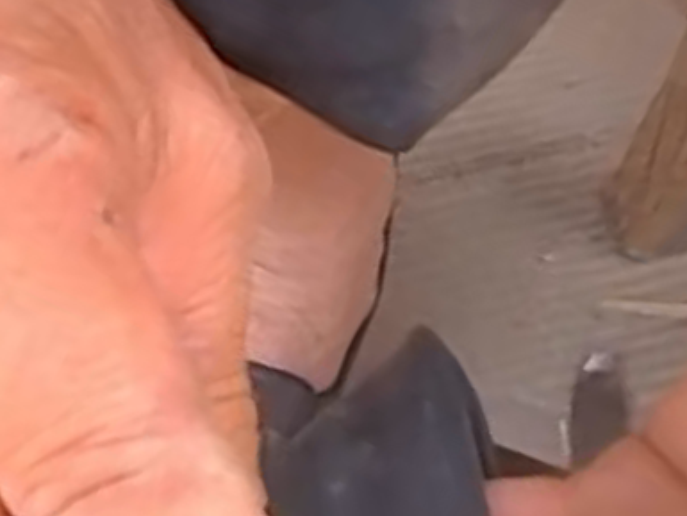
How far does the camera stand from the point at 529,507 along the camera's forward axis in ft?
0.615

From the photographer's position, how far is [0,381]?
0.108 metres

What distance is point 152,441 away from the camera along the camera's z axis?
109mm

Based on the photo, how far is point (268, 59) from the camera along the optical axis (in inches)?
6.24

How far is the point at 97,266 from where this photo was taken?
0.111 meters

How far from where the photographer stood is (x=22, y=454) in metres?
0.109

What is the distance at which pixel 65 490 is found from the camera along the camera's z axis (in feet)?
0.356

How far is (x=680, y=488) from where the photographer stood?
0.184 metres
